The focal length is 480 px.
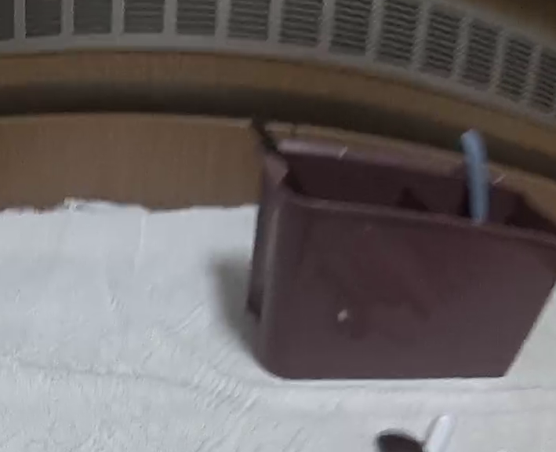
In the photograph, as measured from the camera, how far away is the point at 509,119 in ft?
1.293

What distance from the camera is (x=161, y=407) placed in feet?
0.724

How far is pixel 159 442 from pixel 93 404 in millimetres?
41

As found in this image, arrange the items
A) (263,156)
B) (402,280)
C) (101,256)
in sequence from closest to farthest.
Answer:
(402,280) → (263,156) → (101,256)

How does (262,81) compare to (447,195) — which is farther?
(262,81)

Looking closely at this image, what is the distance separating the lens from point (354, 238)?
221 mm

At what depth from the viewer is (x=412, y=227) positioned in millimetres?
223

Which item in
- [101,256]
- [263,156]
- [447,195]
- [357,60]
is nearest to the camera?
[263,156]

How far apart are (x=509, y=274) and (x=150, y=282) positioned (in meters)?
0.226

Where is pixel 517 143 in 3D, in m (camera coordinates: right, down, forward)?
(0.224, -0.087, 0.409)

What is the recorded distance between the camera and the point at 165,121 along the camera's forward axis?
1.213 ft

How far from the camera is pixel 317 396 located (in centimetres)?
24.8

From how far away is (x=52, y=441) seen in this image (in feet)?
0.615

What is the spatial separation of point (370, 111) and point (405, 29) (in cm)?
7.6

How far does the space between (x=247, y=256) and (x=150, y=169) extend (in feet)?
0.354

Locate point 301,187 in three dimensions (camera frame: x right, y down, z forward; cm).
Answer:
(1.4, -2.3, 28.3)

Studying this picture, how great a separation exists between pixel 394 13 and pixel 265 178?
199mm

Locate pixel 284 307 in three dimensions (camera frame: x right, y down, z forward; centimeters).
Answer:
(0.3, 4.0, 23.8)

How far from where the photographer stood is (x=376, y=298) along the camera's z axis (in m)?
0.240

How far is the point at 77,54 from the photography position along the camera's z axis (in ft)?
1.081

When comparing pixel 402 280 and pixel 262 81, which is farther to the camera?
pixel 262 81

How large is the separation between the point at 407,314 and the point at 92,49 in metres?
0.284

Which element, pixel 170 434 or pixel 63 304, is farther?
pixel 63 304
